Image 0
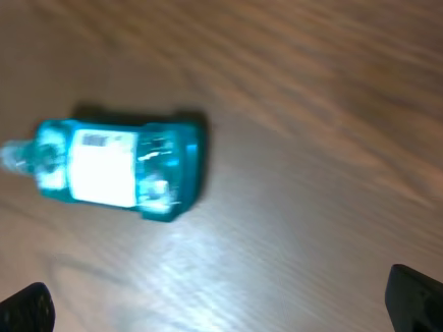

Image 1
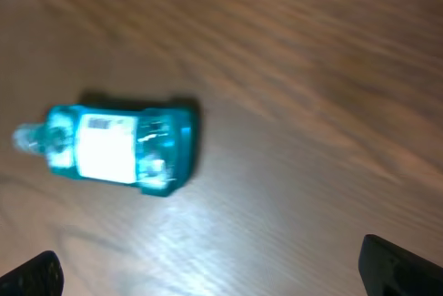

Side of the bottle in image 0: left.
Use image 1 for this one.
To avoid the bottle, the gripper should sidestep right.
